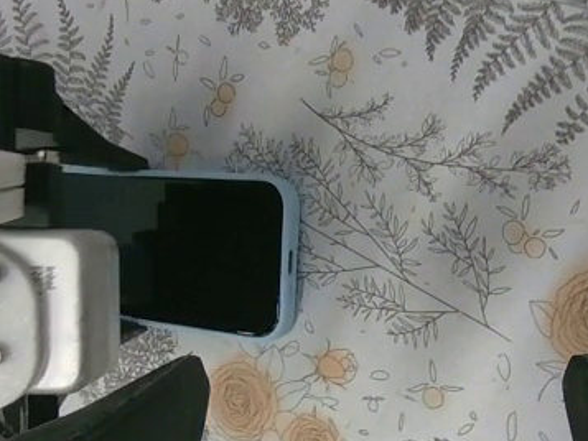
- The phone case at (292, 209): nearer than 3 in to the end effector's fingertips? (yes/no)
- no
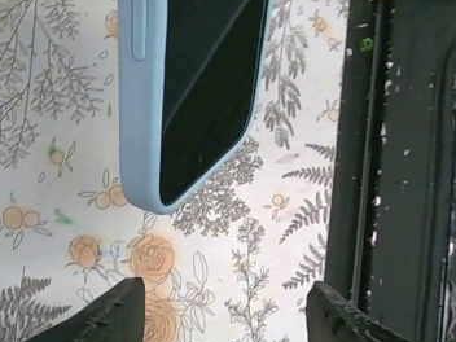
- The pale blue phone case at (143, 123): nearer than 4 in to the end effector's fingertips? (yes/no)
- yes
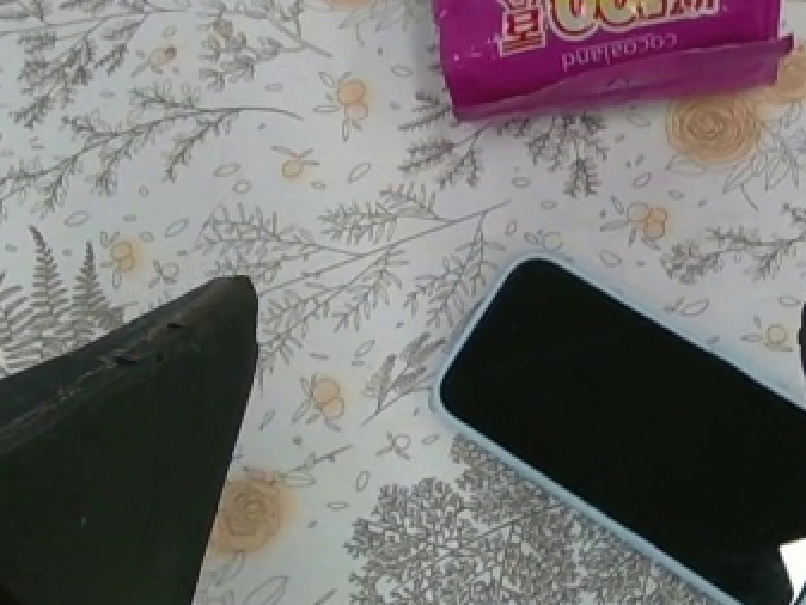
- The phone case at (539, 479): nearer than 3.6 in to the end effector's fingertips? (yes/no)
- no
